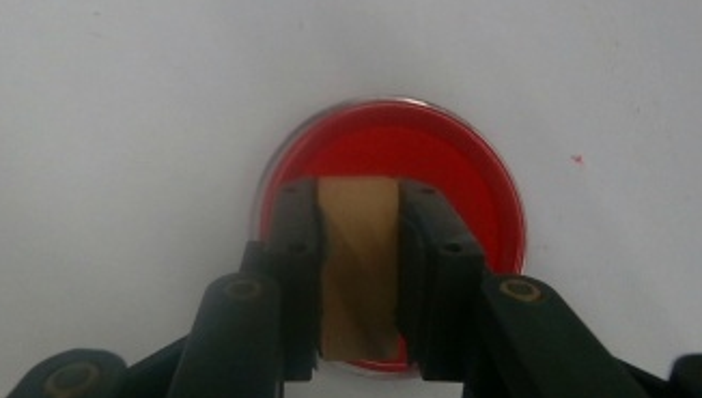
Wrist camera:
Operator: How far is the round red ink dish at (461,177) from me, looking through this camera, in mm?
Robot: 142 mm
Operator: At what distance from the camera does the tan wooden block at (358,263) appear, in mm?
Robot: 96 mm
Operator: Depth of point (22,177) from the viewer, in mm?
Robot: 128 mm
